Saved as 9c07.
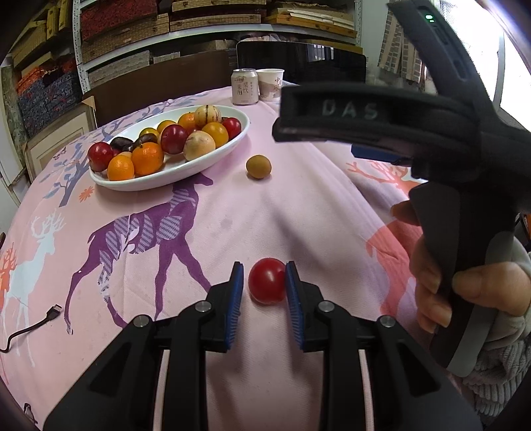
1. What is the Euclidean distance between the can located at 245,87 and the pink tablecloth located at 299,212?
0.376 metres
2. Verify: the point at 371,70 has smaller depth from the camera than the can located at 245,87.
no
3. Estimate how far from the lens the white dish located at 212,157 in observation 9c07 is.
0.211 metres
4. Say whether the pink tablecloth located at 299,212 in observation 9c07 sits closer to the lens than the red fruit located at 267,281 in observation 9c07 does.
no
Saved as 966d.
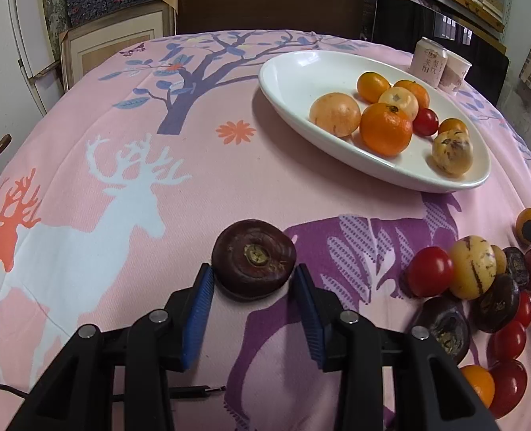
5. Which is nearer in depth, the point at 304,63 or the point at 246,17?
the point at 304,63
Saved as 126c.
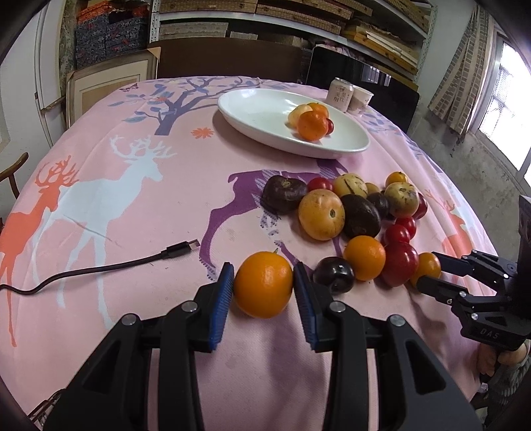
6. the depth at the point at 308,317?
0.076 metres
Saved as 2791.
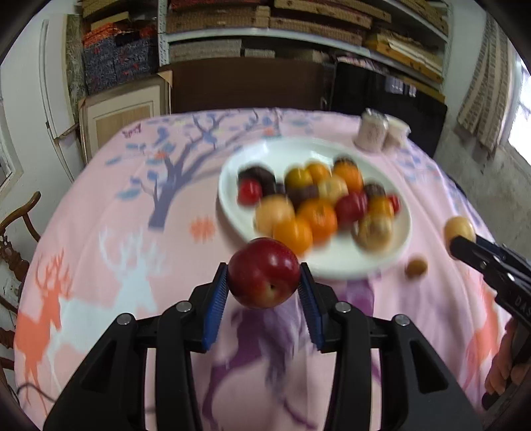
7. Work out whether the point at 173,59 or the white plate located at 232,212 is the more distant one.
the point at 173,59
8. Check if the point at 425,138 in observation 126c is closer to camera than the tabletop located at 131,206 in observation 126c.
no
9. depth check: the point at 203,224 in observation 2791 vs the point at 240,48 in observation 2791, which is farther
the point at 240,48 in observation 2791
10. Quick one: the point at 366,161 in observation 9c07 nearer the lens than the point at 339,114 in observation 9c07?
no
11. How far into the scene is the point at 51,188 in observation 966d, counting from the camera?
0.145 metres
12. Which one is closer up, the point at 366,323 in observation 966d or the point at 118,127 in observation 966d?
the point at 366,323 in observation 966d
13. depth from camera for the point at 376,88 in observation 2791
0.838 metres
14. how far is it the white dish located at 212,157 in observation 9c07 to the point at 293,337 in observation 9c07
0.188 metres
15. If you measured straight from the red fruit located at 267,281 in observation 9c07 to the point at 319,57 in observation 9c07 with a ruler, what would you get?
2.970 metres
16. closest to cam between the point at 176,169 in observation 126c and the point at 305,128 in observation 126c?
the point at 176,169 in observation 126c
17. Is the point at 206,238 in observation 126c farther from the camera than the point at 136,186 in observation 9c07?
no
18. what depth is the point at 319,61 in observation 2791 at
0.881 metres
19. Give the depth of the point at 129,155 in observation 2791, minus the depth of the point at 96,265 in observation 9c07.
0.188 metres
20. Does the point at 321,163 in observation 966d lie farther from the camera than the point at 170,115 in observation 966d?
no
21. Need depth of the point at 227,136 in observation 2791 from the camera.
0.391 metres
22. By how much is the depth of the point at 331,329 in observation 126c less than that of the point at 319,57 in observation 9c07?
1.925 metres
